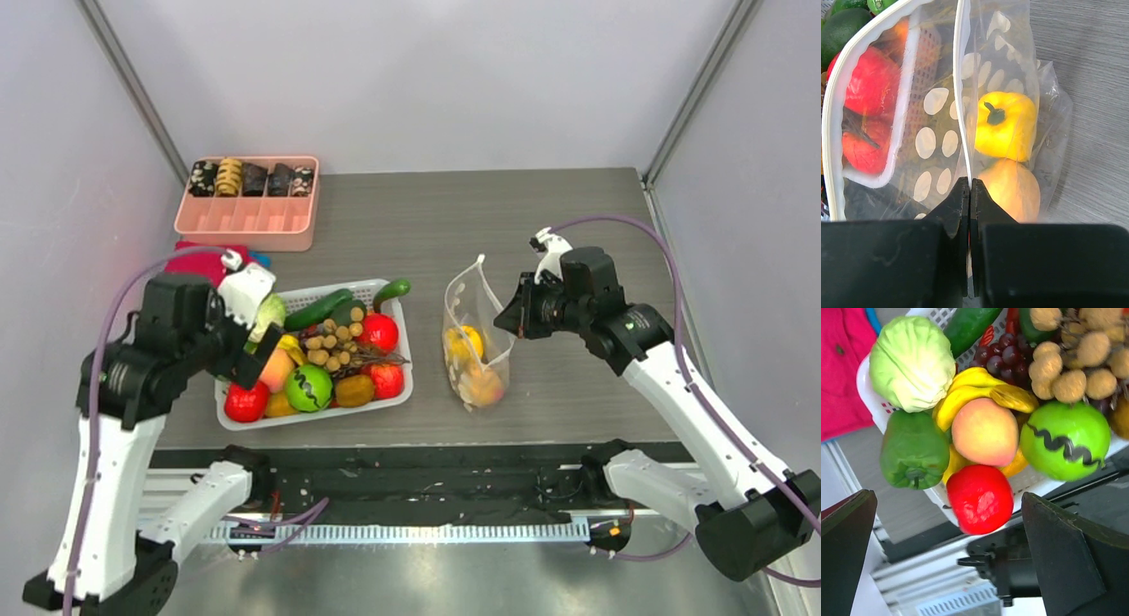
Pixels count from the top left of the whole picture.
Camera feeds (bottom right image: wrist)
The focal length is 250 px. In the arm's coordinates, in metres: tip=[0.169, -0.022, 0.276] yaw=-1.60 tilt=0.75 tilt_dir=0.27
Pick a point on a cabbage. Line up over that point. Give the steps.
Cabbage: at (913, 362)
Going straight down, the gripper lands at: (980, 462)
Error right in the picture ~ -0.063 m
Error up in the picture ~ 0.099 m
Picture right, in the arm's axes = (cos(yaw), sin(yaw)) = (cos(-1.60), sin(-1.60)) = (-0.029, -1.000)
Picture up, in the arm's axes = (-sin(yaw), cos(yaw)) = (1.000, -0.029)
Move = error right * picture right + error up * picture up = -0.063 * (-0.029, -1.000) + 0.099 * (1.000, -0.029) = (0.101, 0.060) m
Target = tip + move = (0.169, -0.022) + (0.101, 0.060) = (0.270, 0.038) m
Length of the move = sqrt(0.101**2 + 0.060**2) = 0.117 m
Lined up before moving (within 0.02 m)? 0.117 >= 0.02, so no
